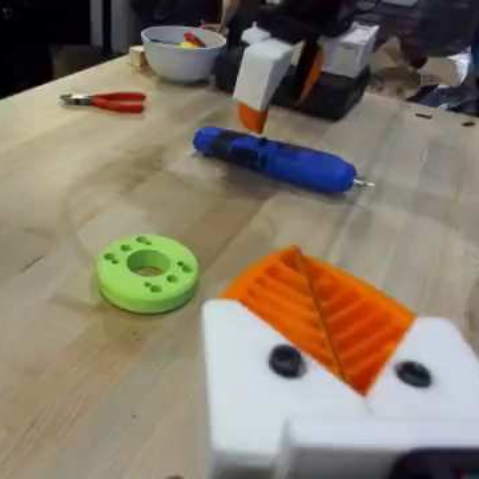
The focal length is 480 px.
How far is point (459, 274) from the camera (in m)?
0.476
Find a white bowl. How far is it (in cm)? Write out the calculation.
Position in the image: (181, 64)
Opposite edges: (145, 51), (216, 56)
Apparent size = √((216 − 145)² + (56 − 51)²) = 71 px
Actual size ≈ 12.2 cm
Depth = focal length × actual size ÷ apparent size = 480 × 12.2 ÷ 71 = 82.5 cm
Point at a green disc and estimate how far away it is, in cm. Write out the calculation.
Position in the image: (147, 266)
Opposite edges: (96, 274), (197, 274)
Apparent size = 197 − 96 = 101 px
Actual size ≈ 8.5 cm
Depth = focal length × actual size ÷ apparent size = 480 × 8.5 ÷ 101 = 40.4 cm
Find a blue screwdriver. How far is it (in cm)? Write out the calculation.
Position in the image: (312, 168)
Opposite edges: (194, 135), (371, 186)
Apparent size = √((371 − 194)² + (186 − 135)²) = 184 px
Actual size ≈ 23.2 cm
Depth = focal length × actual size ÷ apparent size = 480 × 23.2 ÷ 184 = 60.5 cm
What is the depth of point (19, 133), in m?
0.662
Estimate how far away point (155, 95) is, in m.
0.822
